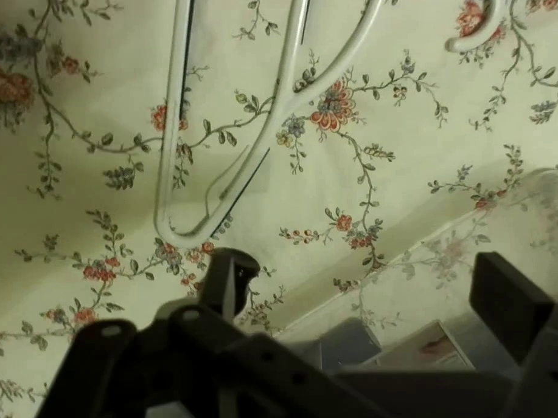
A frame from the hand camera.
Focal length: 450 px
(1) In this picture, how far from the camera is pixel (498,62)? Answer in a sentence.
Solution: The camera is 337 millimetres from pixel (498,62).
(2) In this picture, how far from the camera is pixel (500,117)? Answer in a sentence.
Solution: The camera is 356 millimetres from pixel (500,117).
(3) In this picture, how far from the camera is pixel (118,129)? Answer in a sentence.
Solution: The camera is 319 millimetres from pixel (118,129).
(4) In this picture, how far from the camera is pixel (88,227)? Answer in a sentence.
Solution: The camera is 346 millimetres from pixel (88,227).
